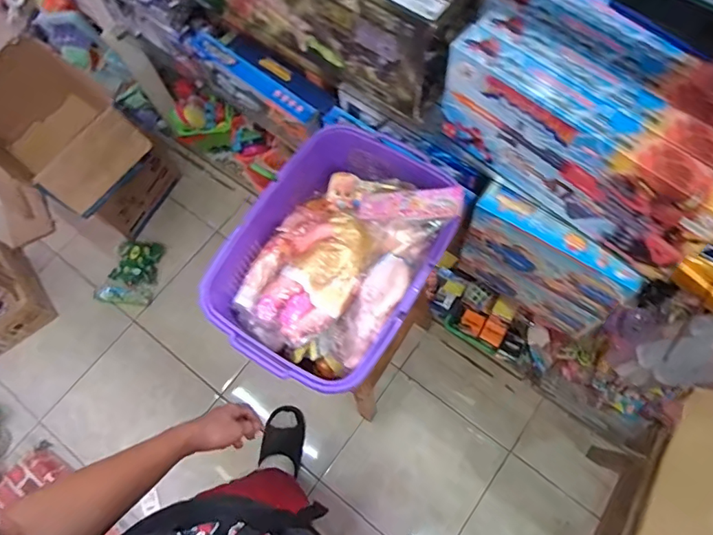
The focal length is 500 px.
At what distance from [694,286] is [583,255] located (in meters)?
0.69

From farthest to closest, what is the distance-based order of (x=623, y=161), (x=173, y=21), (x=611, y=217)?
(x=173, y=21), (x=611, y=217), (x=623, y=161)

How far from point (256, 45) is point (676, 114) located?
2.788ft

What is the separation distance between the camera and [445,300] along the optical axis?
1.43 m

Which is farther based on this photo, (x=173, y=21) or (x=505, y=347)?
(x=505, y=347)

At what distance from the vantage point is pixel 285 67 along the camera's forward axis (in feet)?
3.48

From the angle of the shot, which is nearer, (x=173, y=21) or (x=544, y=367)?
(x=173, y=21)

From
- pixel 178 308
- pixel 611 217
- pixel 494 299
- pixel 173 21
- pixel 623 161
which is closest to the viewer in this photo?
pixel 623 161

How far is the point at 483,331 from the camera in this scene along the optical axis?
1378 millimetres

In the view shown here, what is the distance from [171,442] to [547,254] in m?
0.62

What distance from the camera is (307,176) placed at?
846 millimetres

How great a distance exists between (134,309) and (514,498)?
1275 mm

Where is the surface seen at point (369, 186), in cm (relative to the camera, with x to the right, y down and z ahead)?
(2.4, -14.5, 90.6)

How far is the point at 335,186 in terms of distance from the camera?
2.923 ft

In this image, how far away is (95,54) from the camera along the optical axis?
1.67 meters

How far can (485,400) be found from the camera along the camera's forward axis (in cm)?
148.4

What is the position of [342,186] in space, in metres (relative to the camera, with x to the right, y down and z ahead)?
(-0.024, -0.144, 0.894)

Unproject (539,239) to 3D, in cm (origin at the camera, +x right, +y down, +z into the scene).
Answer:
(29.6, -4.4, 80.7)

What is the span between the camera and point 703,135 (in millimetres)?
605

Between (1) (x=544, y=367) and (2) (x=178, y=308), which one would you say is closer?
(1) (x=544, y=367)

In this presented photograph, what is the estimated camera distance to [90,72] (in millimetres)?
1708

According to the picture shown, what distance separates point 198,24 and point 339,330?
82.1cm

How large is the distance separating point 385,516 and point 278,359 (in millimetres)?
873
